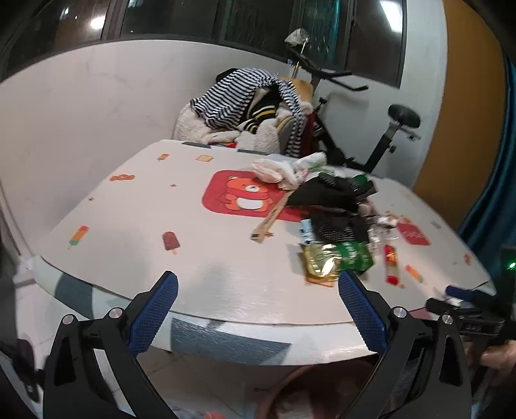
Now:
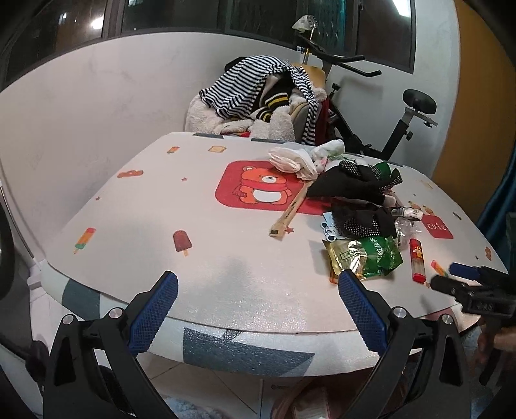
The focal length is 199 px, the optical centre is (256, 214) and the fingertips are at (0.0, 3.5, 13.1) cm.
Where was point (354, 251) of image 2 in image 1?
[328, 254]
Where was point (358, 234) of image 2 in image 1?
[332, 239]
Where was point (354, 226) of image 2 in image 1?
[329, 231]
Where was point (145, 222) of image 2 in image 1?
[136, 223]
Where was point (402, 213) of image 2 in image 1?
[376, 221]
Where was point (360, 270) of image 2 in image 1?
[333, 271]
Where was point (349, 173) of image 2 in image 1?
[327, 184]
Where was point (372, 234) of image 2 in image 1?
[346, 239]
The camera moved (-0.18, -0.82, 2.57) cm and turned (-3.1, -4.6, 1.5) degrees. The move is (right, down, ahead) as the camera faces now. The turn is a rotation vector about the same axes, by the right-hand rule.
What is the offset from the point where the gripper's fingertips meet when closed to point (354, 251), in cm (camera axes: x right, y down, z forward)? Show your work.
In image 1: (328, 254)
Lens distortion: too large to triangulate
Depth ≈ 21.0 cm
Right of the camera ≈ 11.5 cm
Down from the camera ≈ 4.4 cm
Offset = (right, down, depth) − fingertips = (11.5, 4.4, 21.0) − (0.0, 3.5, 13.1) = (11.5, 0.9, 7.9) cm
Would the fingertips close on that exact spot? no
